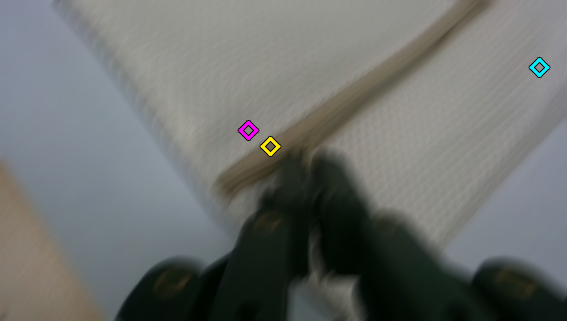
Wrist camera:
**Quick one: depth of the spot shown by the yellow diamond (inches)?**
Roughly 4.2 inches

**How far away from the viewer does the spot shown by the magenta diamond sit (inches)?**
Roughly 4.2 inches

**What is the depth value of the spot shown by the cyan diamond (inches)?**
Roughly 5.7 inches

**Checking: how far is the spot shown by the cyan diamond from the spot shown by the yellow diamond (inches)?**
Roughly 5.7 inches

